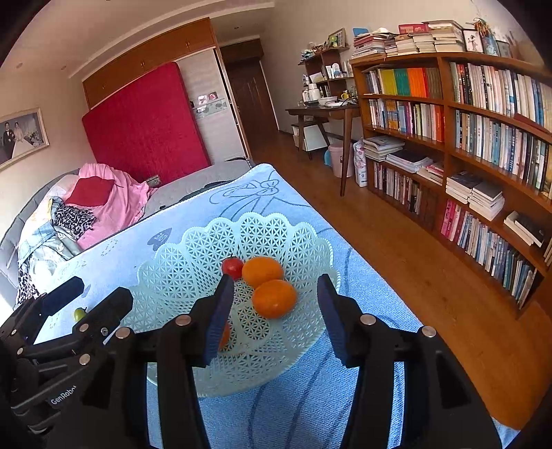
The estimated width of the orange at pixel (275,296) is 4 centimetres.
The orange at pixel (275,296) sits 18 centimetres from the camera.
